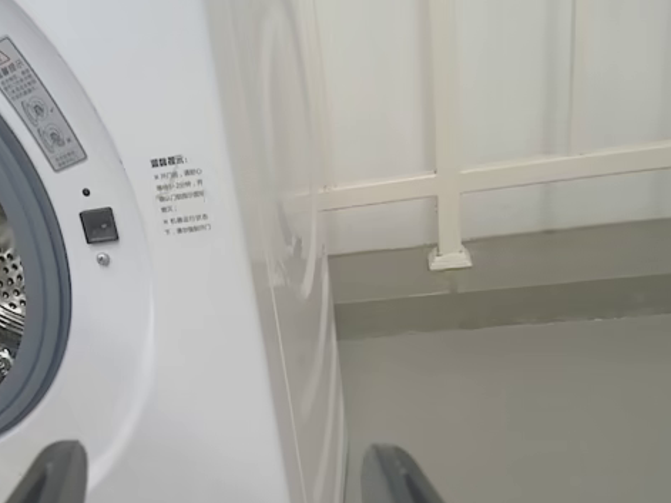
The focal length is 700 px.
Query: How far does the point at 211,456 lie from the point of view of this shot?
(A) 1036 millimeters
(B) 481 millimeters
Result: (B) 481 millimeters
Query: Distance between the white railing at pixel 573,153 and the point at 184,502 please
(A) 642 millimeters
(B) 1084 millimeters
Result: (B) 1084 millimeters
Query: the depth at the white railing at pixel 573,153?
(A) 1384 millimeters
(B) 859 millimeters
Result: (A) 1384 millimeters
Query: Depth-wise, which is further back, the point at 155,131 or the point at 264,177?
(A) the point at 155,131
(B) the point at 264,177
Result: (B) the point at 264,177
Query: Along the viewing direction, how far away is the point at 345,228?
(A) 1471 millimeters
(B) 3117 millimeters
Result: (A) 1471 millimeters
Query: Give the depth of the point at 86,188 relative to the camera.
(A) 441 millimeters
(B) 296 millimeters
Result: (A) 441 millimeters
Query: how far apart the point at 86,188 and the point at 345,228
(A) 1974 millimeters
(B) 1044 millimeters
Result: (B) 1044 millimeters
